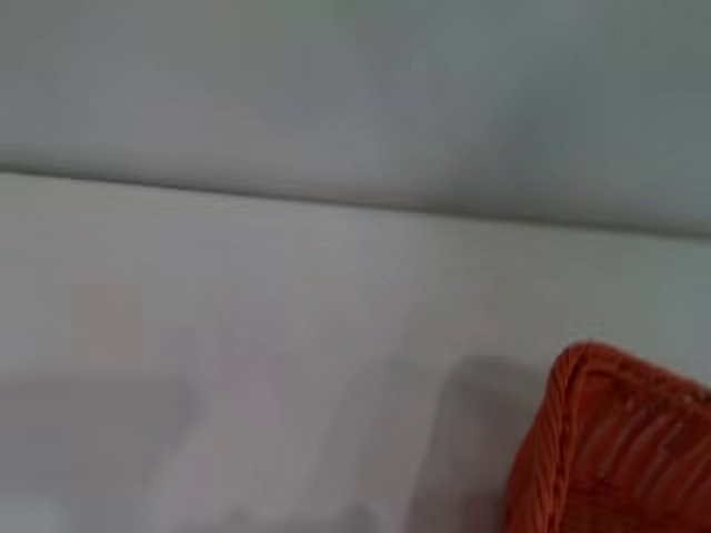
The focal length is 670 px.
point-to-point distance pixel (220, 384)–the orange basket at pixel (617, 439) (mm) = 237
the orange basket at pixel (617, 439) distance from lens (mm) = 402
pixel (239, 218) depth (from camera) (mm) = 496
3D distance between pixel (239, 218) and pixel (90, 516) (mm) = 228
